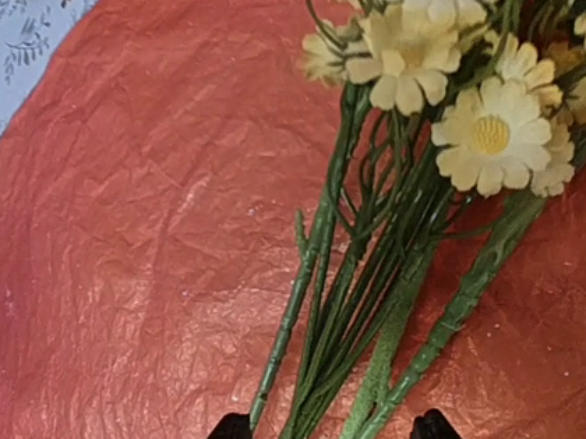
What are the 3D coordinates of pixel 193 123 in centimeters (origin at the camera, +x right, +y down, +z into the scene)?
(-4.0, -3.8, 18.5)

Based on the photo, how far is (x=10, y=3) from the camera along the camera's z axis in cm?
28.8

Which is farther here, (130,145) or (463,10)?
(130,145)

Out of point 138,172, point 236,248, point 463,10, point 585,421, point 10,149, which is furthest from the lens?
point 10,149

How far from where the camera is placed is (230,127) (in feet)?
0.576

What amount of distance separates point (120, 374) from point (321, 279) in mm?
119

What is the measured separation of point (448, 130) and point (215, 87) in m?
0.116

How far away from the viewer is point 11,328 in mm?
251

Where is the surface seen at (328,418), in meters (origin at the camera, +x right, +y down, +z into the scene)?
(0.011, 0.067, 0.150)

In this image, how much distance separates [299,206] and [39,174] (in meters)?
0.164

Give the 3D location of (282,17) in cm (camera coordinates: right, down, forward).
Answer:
(-0.5, -7.6, 16.7)

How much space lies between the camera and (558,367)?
0.113 m

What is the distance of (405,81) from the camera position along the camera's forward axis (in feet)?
0.271

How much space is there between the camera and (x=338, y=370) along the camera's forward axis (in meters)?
0.135

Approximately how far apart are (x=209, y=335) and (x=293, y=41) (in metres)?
0.114

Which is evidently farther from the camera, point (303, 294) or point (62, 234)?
point (62, 234)

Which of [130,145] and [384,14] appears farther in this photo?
[130,145]

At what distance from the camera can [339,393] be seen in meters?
0.148

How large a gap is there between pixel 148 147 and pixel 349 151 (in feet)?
0.351

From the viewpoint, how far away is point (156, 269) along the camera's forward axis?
0.626 ft

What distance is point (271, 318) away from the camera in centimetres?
16.3

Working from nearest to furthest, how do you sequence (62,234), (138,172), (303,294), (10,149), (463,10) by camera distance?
(463,10)
(303,294)
(138,172)
(62,234)
(10,149)
